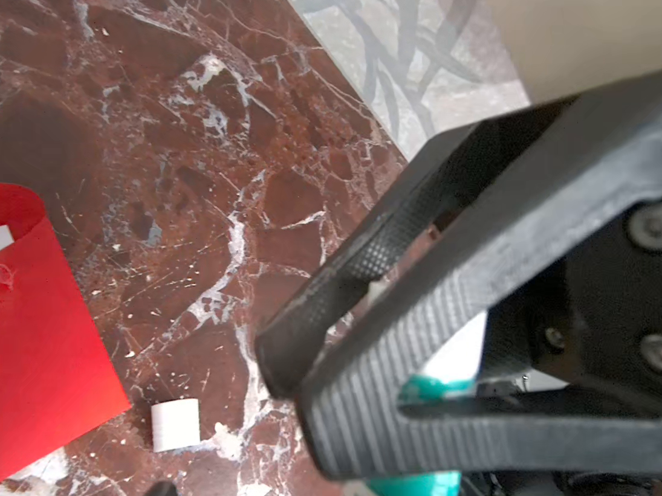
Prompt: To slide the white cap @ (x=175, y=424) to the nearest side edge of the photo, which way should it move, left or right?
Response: left

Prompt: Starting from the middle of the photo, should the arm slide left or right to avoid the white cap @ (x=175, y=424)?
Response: right

